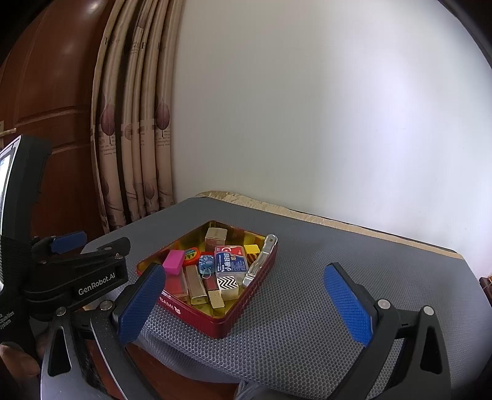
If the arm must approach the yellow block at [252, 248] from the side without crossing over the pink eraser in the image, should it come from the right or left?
Right.
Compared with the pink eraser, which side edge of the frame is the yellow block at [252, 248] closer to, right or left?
Right.
